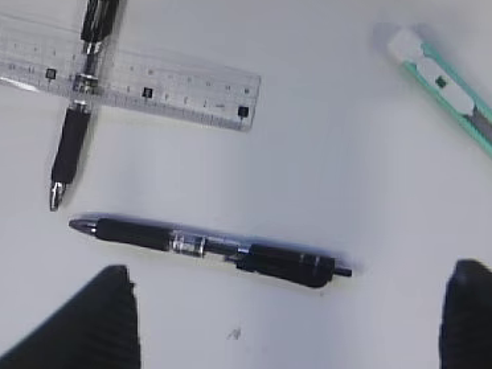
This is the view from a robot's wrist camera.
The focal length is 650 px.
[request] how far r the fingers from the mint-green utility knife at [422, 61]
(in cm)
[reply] 20.5
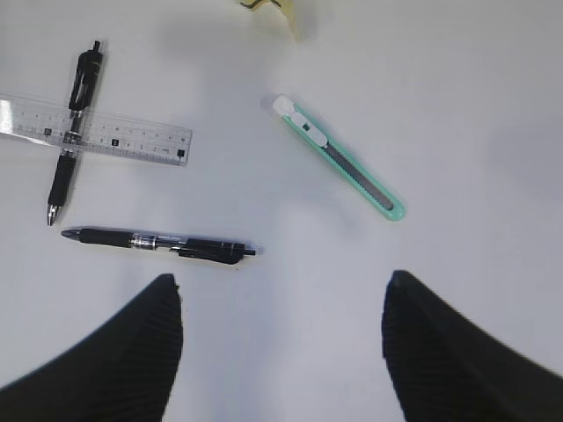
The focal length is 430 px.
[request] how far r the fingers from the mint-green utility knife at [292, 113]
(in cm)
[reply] 21.8
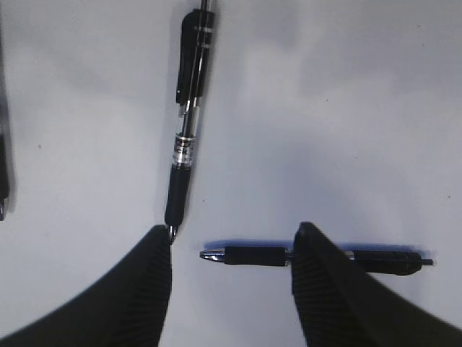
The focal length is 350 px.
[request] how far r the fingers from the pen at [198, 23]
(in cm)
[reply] 10.9
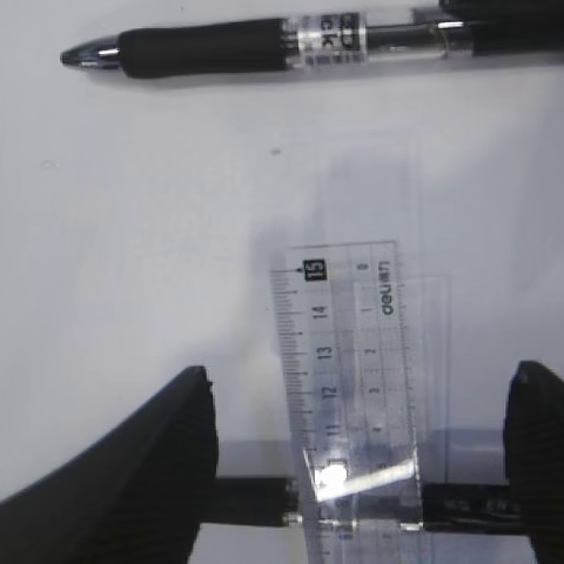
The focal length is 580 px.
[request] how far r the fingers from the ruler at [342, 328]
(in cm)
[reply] 1.3
